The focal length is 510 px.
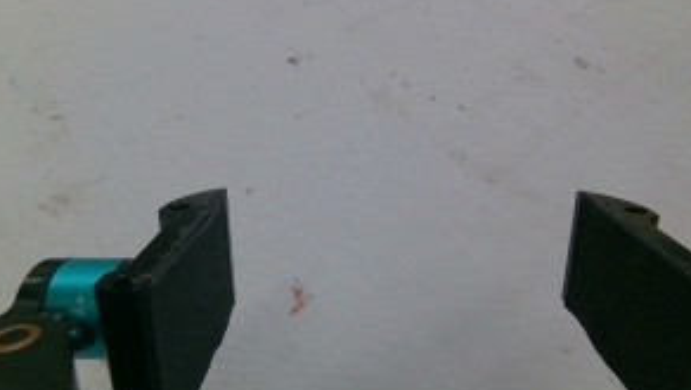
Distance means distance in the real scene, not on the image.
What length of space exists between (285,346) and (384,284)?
0.039 meters

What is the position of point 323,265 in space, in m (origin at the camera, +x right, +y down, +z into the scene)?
(-0.008, 0.025, 0.180)

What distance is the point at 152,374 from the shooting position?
0.237ft

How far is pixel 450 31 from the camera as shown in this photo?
11.24 inches

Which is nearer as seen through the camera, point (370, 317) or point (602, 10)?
point (370, 317)

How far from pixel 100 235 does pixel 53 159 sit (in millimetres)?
53

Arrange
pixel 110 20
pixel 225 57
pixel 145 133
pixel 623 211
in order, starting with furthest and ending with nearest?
pixel 110 20
pixel 225 57
pixel 145 133
pixel 623 211

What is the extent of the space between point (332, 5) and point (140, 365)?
27.1cm

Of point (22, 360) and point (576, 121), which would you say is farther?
point (576, 121)

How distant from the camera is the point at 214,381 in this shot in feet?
0.500

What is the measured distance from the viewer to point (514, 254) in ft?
0.603

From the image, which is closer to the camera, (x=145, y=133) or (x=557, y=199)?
(x=557, y=199)

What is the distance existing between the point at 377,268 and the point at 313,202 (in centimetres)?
3.9

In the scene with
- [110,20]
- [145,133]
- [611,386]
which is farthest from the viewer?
[110,20]

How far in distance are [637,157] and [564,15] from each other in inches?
4.69

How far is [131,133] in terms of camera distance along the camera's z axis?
230mm

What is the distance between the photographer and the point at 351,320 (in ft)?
0.544

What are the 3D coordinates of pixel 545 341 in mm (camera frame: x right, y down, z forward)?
(63, 46, 161)

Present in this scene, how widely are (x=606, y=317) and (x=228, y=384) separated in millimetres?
108

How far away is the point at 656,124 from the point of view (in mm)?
232

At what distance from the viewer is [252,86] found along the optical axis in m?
0.253

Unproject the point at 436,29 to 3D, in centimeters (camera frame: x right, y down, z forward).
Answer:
(5.1, -9.3, 28.7)

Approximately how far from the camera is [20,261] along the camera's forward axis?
0.599ft
